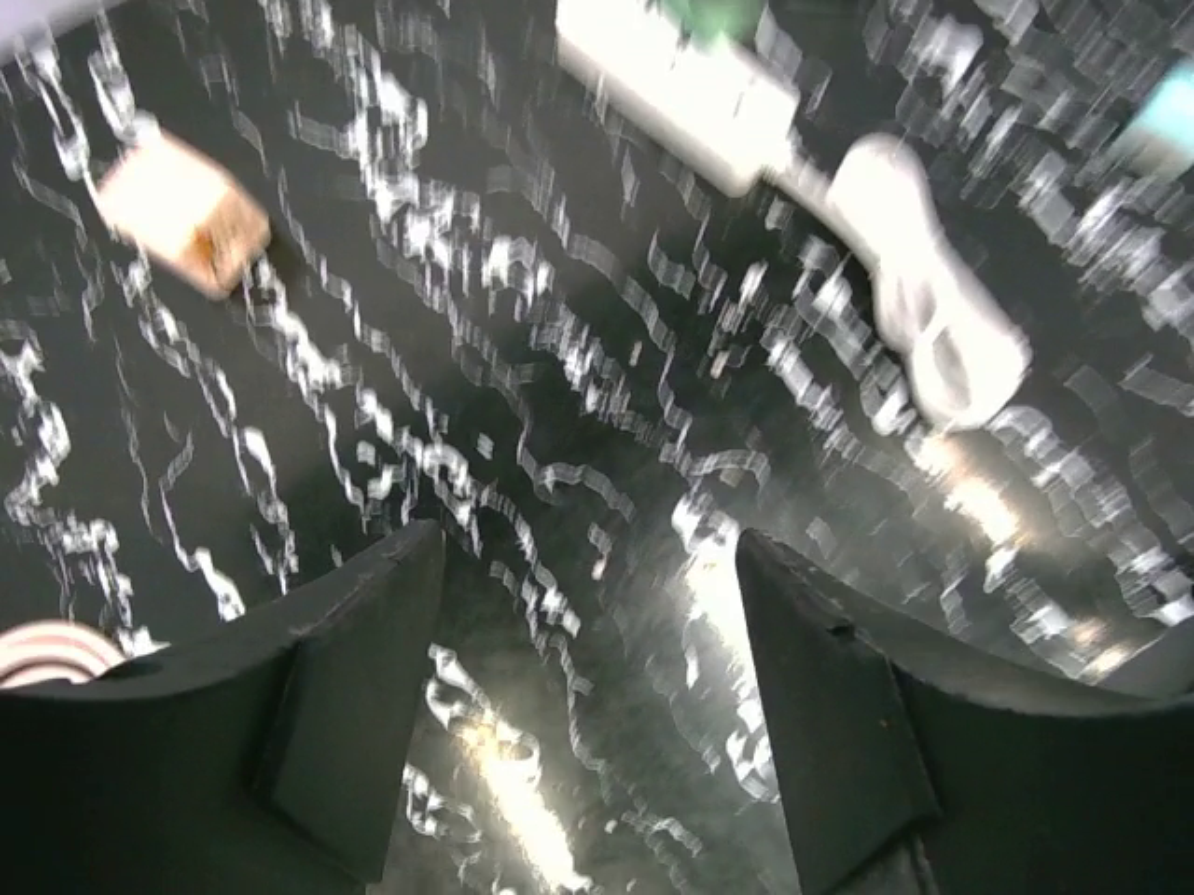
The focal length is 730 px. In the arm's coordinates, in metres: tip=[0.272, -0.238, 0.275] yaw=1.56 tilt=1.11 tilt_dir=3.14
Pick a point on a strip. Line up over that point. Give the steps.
Strip: at (681, 75)
Spot straight below the gripper: (601, 602)
Gap right in the image ~ 0.046 m
Gap up in the image ~ 0.304 m
Image right, in the arm's axes = (cos(yaw), sin(yaw)) = (cos(1.56), sin(1.56)) = (0.011, 1.000)
Image up, in the arm's axes = (-sin(yaw), cos(yaw)) = (-1.000, 0.011)
Move = gap right * image right + gap up * image up = 0.046 * (0.011, 1.000) + 0.304 * (-1.000, 0.011) = (-0.303, 0.049) m
New position = tip + move = (0.272, -0.238) + (-0.303, 0.049) = (-0.031, -0.189) m
Length of the move = sqrt((-0.303)**2 + 0.049**2) = 0.307 m
Already lined up (within 0.02 m)? 0.307 >= 0.02, so no
